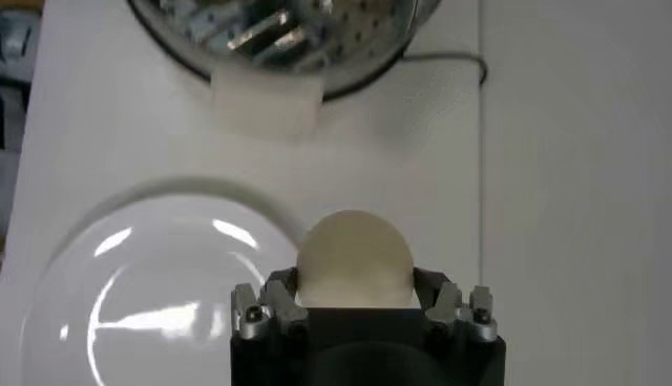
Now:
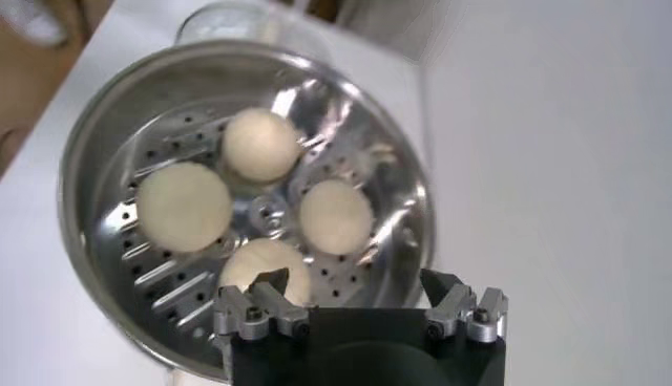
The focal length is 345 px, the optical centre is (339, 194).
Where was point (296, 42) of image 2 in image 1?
out of view
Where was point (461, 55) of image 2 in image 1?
out of view
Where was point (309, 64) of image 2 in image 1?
out of view
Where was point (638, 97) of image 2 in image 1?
out of view
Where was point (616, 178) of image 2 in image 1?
out of view
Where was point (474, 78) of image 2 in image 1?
out of view
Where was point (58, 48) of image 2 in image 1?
out of view
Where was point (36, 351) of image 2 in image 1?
[122, 117]
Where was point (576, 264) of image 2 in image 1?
out of view
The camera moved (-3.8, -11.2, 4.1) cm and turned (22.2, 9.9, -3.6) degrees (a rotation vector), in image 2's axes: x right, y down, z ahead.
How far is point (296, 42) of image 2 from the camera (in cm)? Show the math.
Match in image 1: out of view, so can't triangulate
Depth by eye ≈ 68.6 cm
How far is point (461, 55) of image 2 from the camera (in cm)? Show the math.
Match in image 1: out of view, so can't triangulate
Depth by eye ≈ 69.7 cm
